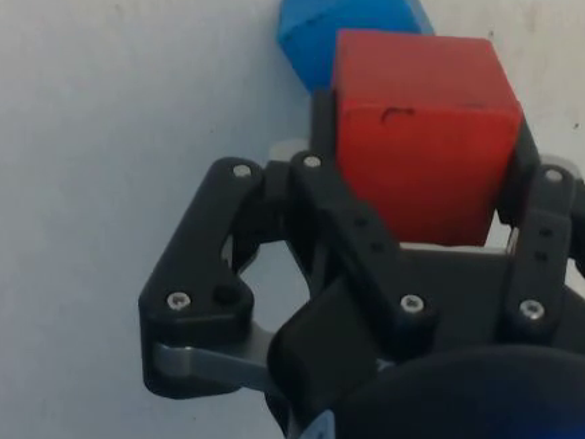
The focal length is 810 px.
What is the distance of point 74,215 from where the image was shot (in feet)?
1.376

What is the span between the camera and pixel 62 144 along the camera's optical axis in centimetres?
39.7

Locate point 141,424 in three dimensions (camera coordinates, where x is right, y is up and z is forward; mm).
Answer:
(-93, -126, 502)

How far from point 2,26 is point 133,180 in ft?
0.296

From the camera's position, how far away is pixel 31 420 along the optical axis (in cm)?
50.5

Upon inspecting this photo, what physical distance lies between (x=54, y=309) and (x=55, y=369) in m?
0.047

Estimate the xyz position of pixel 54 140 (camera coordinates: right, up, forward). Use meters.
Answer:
(-0.113, 0.038, 0.396)

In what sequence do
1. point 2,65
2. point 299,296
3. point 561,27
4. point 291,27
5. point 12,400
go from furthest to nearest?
point 12,400 > point 299,296 > point 2,65 > point 561,27 > point 291,27

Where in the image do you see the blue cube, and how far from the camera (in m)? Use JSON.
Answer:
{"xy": [348, 16], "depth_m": 0.301}

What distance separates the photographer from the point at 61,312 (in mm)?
455

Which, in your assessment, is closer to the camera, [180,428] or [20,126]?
[20,126]

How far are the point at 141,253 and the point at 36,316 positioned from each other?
78mm

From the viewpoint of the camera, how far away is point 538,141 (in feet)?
1.253

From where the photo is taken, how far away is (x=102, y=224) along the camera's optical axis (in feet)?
1.383

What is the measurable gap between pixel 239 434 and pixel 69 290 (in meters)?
0.141

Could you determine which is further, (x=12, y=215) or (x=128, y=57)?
(x=12, y=215)

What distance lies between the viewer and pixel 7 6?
1.186 feet

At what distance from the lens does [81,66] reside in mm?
375

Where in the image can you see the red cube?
(421,129)
